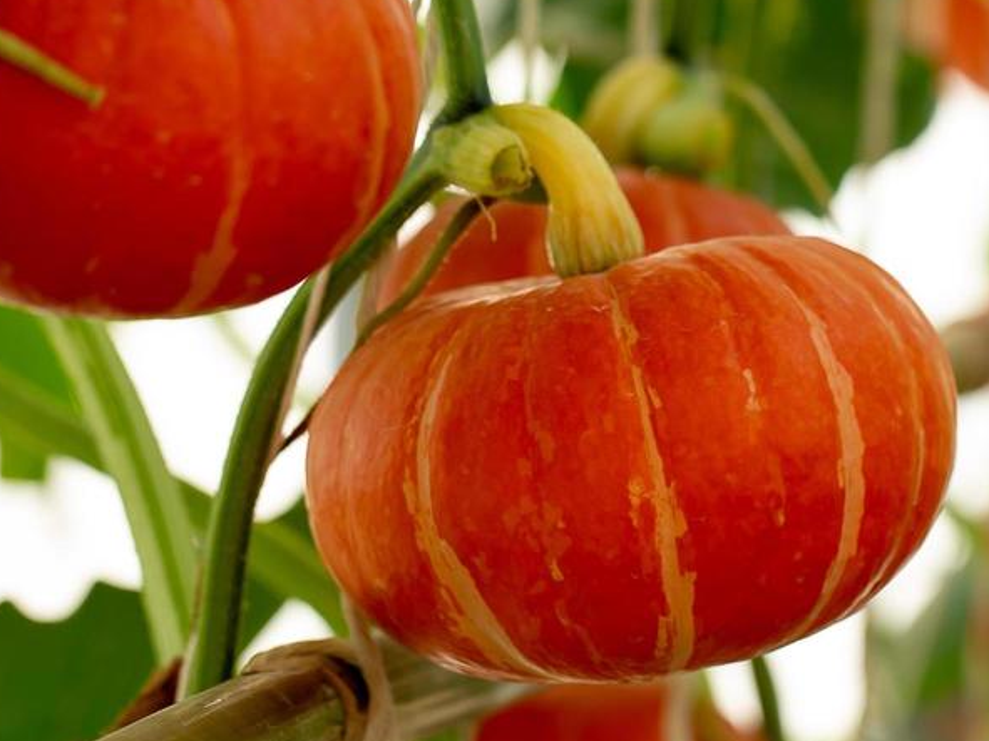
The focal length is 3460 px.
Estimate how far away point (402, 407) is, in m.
0.858
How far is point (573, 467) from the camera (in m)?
0.833
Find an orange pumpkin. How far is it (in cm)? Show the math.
Location: (635, 459)
Edge pixels: (315, 522), (949, 398)
Size in pixels = √((949 − 315)² + (522 − 398)²) = 646 px
Physical size ≈ 15.7 cm
Distance from the camera = focal length × physical size / size in pixels = 3460 × 15.7 / 646 = 84.1 cm
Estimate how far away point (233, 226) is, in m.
0.818
